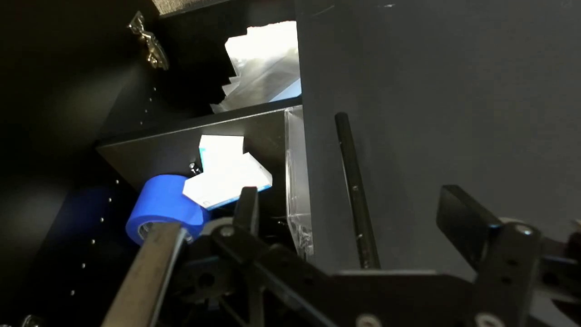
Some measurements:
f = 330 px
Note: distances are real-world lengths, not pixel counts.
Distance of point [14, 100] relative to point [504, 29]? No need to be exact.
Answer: approximately 55 cm
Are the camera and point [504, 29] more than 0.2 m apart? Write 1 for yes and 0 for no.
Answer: 1
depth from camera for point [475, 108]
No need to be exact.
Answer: approximately 30 cm
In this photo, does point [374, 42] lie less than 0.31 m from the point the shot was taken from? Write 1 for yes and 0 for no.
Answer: 0
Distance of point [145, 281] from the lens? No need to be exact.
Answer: approximately 9 cm
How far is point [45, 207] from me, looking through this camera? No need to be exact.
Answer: approximately 38 cm
